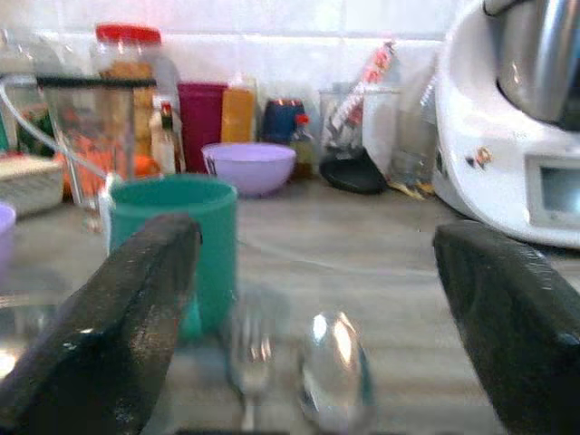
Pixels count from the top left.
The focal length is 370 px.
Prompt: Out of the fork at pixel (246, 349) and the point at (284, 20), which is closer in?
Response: I'd say the fork at pixel (246, 349).

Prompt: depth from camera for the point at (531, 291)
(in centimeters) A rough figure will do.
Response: Looks like 6 cm.

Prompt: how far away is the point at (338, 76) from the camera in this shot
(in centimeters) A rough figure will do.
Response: The depth is 67 cm.

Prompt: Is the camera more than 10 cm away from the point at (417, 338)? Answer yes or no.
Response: Yes.

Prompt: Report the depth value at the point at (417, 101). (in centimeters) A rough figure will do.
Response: Its depth is about 62 cm.

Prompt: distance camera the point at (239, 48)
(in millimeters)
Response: Looks like 681 mm.

